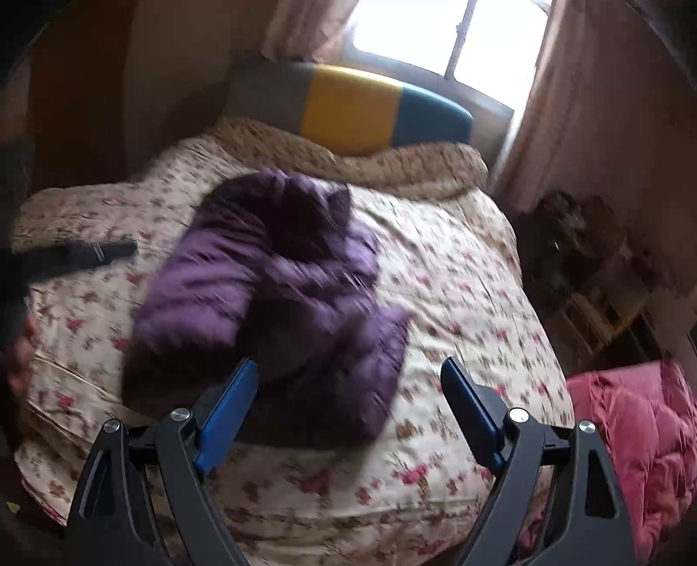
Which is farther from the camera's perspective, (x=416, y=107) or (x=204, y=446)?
(x=416, y=107)

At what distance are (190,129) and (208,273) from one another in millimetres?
1574

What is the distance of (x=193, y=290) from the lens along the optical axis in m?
0.185

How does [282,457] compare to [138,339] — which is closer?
[138,339]

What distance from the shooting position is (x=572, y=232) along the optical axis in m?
1.196

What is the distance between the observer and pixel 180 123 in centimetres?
112.9

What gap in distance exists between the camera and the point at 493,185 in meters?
1.206

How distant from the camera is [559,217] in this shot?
1.222 metres

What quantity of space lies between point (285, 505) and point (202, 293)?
0.198m

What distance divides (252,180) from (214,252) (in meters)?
0.100

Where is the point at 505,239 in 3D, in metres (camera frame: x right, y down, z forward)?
(0.555, -0.186, 0.811)

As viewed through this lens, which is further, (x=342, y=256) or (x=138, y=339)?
(x=342, y=256)

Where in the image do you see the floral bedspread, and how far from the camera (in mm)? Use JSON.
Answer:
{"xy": [458, 278], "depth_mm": 487}

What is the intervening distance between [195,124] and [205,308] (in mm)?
1589

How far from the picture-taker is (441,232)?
60.9 cm

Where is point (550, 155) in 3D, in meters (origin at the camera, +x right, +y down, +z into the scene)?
(1.100, -0.740, 0.996)

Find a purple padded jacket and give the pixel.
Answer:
[279,296]

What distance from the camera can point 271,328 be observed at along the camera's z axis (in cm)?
18.6

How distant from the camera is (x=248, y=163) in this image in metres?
0.963

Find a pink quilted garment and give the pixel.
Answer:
(631, 427)
